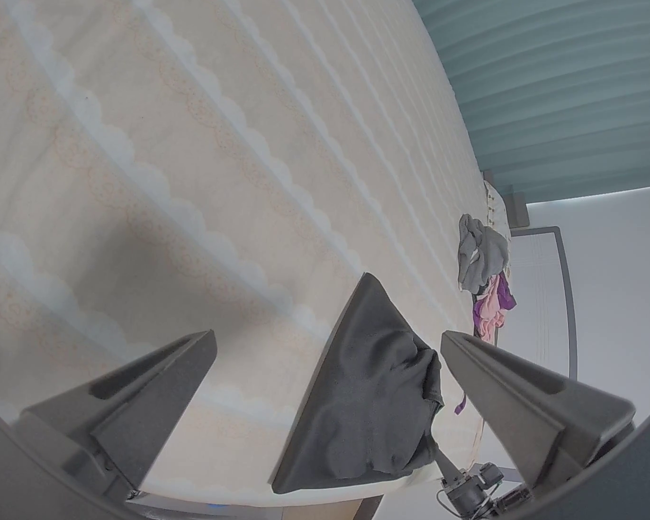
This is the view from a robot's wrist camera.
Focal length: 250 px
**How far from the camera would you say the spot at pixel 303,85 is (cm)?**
~19.8 cm

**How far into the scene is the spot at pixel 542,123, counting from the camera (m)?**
~1.039 m

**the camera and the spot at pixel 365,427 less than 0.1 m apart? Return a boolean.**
false

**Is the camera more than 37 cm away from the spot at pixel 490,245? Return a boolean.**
true

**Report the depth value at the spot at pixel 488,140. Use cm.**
~133.0 cm

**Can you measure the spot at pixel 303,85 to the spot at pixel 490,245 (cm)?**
~61.5 cm

